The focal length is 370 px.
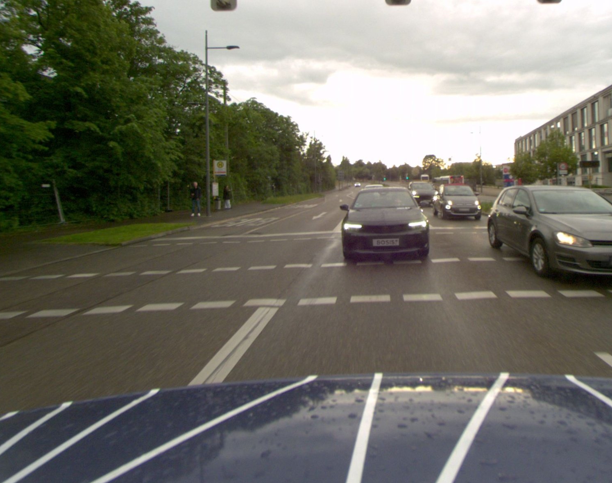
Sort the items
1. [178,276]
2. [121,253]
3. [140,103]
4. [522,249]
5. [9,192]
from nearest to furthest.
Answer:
[522,249], [178,276], [121,253], [9,192], [140,103]

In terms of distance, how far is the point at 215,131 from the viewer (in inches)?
1130

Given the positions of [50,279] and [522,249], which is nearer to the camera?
[522,249]

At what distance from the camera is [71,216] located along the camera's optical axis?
1848cm

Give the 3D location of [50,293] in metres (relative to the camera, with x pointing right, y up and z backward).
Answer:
(-4.29, -0.81, -7.75)

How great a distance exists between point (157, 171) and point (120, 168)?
10.7ft

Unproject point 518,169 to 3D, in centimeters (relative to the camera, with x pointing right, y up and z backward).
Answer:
(2342, 767, -3664)

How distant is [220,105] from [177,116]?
5.96m

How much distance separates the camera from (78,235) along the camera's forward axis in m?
15.6

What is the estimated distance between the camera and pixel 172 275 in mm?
8414

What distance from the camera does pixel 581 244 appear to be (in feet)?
16.1

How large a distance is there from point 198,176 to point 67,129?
10365 millimetres

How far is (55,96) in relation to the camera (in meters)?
17.2

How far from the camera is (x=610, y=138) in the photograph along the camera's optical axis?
146 feet

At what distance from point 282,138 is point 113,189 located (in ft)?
112

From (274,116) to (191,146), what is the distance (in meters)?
29.8

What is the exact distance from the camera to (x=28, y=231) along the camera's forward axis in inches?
643

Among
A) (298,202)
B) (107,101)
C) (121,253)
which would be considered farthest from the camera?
(298,202)

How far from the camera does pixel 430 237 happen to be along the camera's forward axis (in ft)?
34.4

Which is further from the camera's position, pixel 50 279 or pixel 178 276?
pixel 50 279

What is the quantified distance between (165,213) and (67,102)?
838cm

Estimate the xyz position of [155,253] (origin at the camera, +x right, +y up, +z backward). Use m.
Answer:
(-3.91, -0.24, -11.38)
